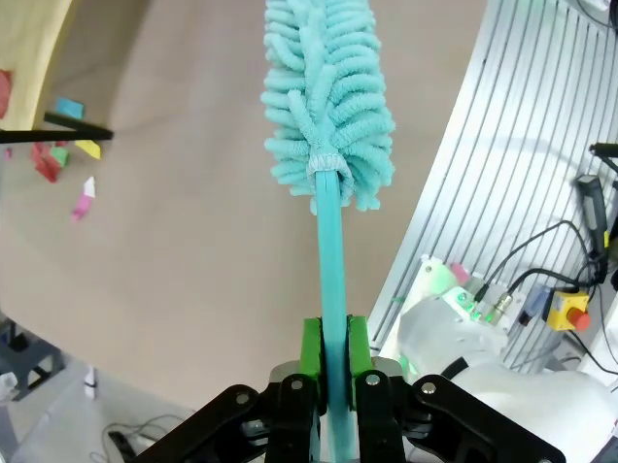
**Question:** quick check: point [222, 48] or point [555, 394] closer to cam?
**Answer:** Point [555, 394]

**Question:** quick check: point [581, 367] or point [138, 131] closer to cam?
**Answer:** Point [138, 131]

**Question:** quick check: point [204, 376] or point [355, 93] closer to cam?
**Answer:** Point [355, 93]

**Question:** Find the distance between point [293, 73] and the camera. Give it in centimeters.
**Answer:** 14.2 cm

